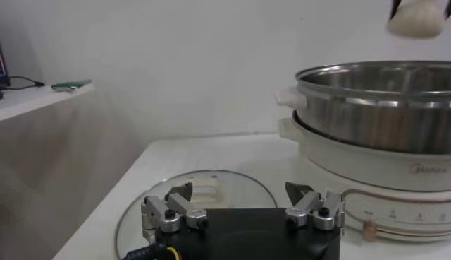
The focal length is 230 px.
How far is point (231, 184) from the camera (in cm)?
49.9
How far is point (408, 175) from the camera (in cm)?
28.7
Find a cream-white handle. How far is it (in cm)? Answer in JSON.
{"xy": [290, 133], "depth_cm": 40.2}
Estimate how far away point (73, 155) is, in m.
0.828
